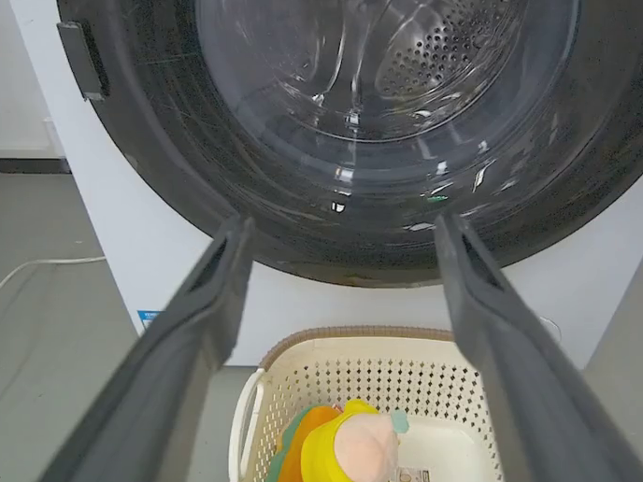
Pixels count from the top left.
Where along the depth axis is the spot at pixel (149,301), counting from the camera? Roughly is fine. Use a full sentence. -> From the lens, the spot at pixel (149,301) is about 58 centimetres away.
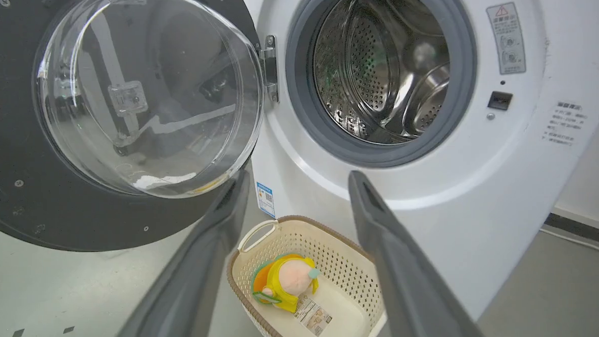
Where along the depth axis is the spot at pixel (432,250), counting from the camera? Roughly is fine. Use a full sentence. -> From the lens, the spot at pixel (432,250) is about 45 centimetres away.
